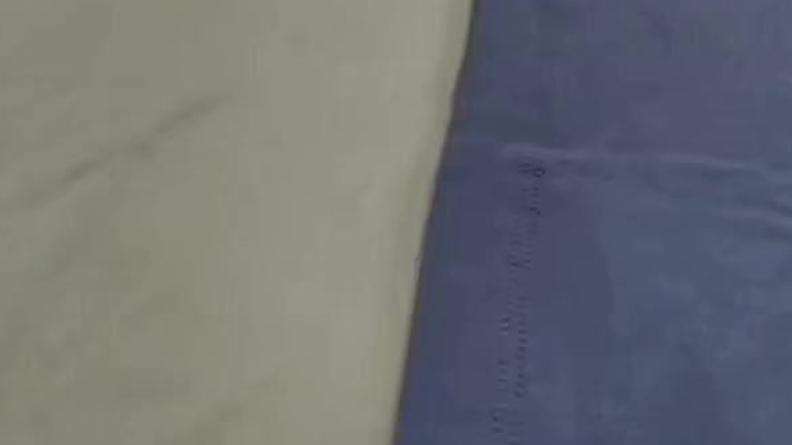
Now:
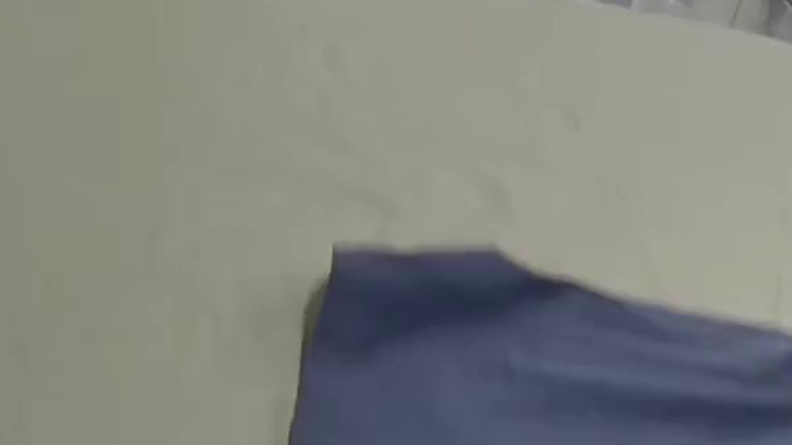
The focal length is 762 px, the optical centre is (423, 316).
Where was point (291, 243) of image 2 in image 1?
out of view
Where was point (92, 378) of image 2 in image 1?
out of view
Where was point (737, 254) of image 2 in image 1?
out of view
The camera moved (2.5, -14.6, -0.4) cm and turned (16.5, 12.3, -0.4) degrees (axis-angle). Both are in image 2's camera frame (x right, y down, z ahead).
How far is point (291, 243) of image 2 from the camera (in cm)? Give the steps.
In image 1: out of view, so can't triangulate
Depth ≈ 39.5 cm
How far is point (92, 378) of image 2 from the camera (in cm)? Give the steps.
In image 1: out of view, so can't triangulate
Depth ≈ 29.9 cm
